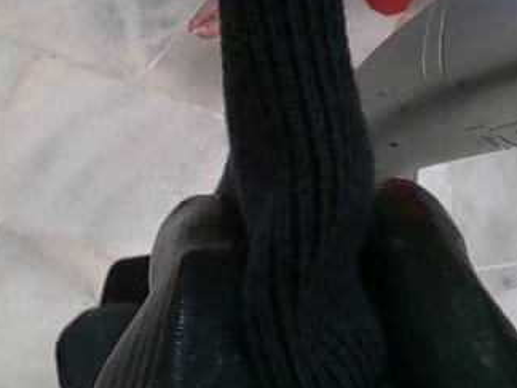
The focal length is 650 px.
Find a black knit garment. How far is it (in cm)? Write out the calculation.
Position in the image: (299, 176)
Edge pixels: (230, 135), (362, 123)
Span in the image = √((362 − 230)² + (135 − 123)²) = 133 px
True span ≈ 1.3 cm
Depth = focal length × true span ÷ span in the image = 650 × 1.3 ÷ 133 = 6.4 cm
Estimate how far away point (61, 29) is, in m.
0.960
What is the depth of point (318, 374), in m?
0.059
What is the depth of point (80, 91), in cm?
92.2
